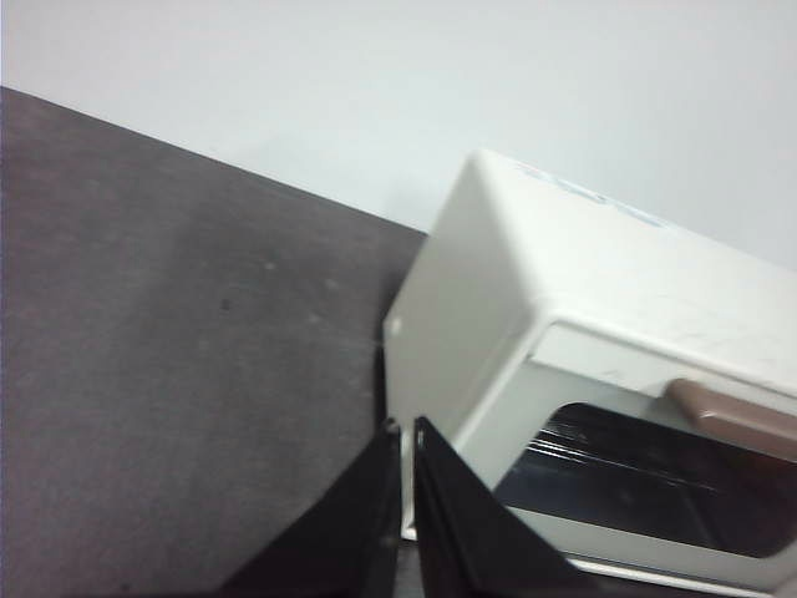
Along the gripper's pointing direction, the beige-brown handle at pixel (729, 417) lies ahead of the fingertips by 11.8cm.
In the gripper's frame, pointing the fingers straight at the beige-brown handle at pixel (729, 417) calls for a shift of 14.4cm right and 7.0cm down.
